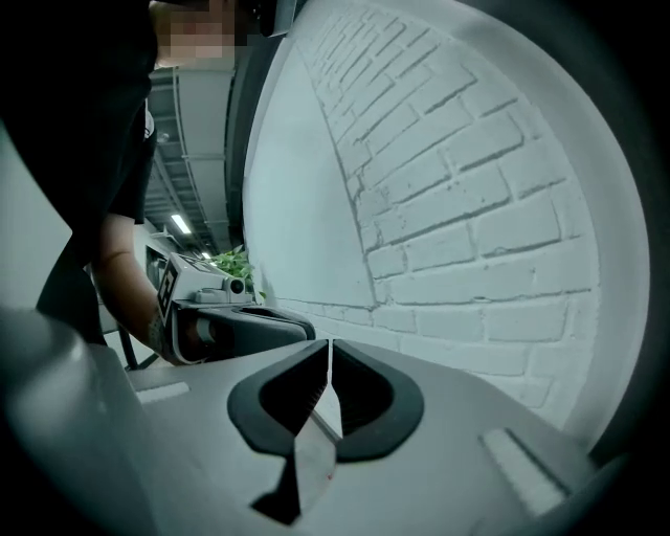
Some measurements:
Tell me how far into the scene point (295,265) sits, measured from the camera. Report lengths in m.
The depth is 0.734 m.

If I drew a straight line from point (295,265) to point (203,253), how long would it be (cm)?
I'd say 598.2 cm.

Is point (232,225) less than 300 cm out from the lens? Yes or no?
No.

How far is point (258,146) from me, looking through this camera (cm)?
Around 122.3 cm.

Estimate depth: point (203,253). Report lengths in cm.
465.9 cm, roughly.

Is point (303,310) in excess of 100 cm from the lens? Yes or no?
No.

